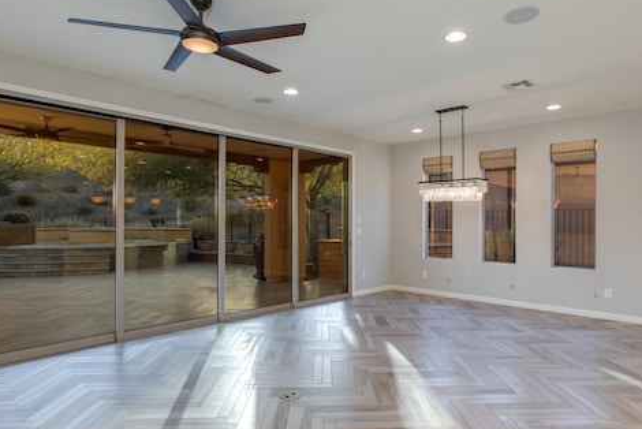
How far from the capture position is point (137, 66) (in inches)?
161

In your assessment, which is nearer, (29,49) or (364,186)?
(29,49)

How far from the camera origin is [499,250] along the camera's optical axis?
6.53 metres

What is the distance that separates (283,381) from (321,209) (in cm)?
376

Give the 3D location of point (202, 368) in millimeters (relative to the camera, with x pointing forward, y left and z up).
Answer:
(3744, 1053, -1379)

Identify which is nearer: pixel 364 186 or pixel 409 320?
pixel 409 320

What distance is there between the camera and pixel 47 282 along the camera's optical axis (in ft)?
14.3

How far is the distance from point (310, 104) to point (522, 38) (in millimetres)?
2710

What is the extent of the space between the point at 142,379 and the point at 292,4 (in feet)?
10.5

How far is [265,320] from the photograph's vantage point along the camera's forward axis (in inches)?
216

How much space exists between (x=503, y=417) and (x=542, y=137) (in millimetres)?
4616

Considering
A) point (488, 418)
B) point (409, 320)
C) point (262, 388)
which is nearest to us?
point (488, 418)

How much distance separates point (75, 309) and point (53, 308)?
195mm

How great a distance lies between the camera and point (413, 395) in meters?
3.13

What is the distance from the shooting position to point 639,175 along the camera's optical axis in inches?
201

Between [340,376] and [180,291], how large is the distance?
8.83 ft

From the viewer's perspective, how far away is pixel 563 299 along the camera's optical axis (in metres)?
5.76

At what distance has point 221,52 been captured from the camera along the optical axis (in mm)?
2895

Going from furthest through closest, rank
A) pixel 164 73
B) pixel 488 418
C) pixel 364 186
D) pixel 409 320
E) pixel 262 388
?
pixel 364 186, pixel 409 320, pixel 164 73, pixel 262 388, pixel 488 418

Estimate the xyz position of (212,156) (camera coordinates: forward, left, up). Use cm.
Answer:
(542, 142, 77)

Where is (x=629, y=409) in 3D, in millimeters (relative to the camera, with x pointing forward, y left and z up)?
(2828, -2217, -1398)

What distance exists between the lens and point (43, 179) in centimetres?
420

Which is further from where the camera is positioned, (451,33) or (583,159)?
(583,159)
